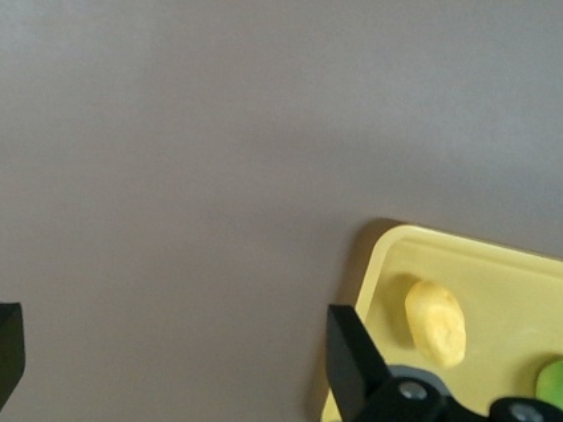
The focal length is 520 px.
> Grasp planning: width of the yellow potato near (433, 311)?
Roughly 56 mm
